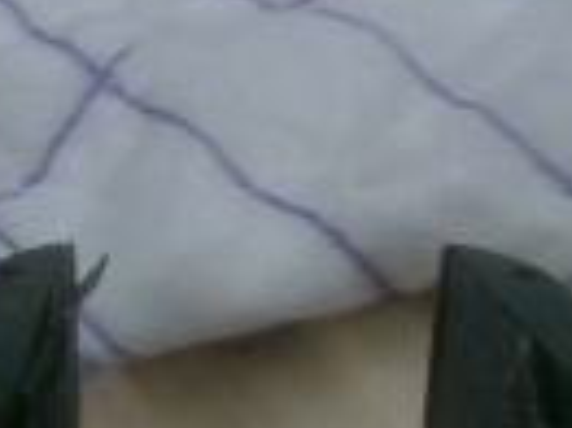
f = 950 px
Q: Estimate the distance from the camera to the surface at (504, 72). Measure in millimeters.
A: 184
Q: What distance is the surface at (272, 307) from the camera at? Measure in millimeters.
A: 152
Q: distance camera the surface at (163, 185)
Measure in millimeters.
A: 162
